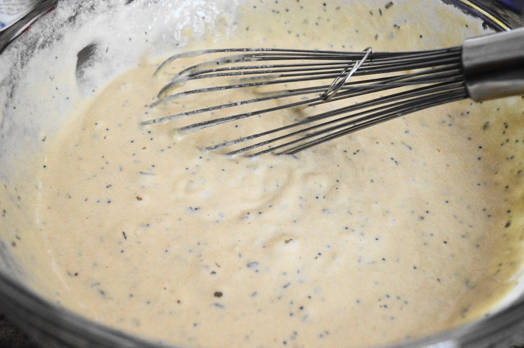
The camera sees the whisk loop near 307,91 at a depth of 12 in.
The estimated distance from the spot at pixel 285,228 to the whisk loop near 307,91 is 2 in.
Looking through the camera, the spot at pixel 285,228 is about 12 in away.
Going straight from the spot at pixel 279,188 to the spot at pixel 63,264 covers 4 in.
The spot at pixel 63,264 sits 11 in from the camera.
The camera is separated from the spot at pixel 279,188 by 12 in.
